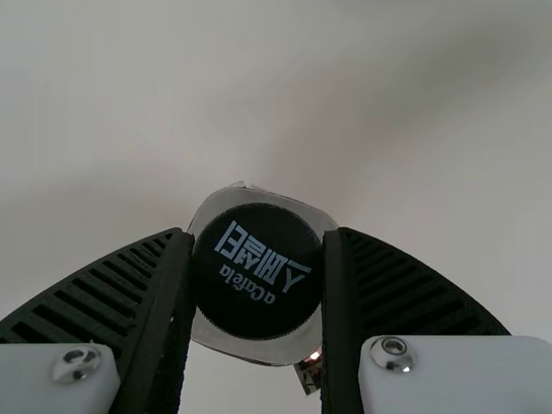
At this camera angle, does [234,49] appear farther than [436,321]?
Yes

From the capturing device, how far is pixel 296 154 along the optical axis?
32.3 cm

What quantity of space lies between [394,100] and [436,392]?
315 mm

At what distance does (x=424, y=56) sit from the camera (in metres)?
0.354

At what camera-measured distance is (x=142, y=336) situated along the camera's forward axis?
0.081 metres

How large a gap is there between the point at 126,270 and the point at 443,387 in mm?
77

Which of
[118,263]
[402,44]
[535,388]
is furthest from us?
[402,44]

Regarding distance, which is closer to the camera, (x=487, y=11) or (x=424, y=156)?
(x=424, y=156)

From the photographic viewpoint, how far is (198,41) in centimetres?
34.6

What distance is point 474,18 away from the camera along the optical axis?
369mm

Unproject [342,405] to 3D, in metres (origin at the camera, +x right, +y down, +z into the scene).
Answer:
(0.011, 0.034, 0.067)

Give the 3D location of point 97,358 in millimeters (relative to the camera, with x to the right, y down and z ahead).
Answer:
(-30, 26, 67)

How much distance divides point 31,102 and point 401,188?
30.8 cm

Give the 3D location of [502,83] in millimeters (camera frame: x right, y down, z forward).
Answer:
(207, -113, 351)

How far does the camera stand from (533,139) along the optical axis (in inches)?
13.30

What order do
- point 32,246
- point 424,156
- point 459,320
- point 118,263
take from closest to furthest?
point 459,320
point 118,263
point 32,246
point 424,156

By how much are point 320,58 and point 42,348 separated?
0.329 metres

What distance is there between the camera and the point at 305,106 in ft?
1.099

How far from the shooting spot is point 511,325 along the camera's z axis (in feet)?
0.970

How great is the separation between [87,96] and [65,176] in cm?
6.9

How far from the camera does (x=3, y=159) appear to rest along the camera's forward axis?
0.310 meters

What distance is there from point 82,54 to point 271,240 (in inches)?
12.14

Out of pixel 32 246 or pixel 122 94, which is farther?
pixel 122 94
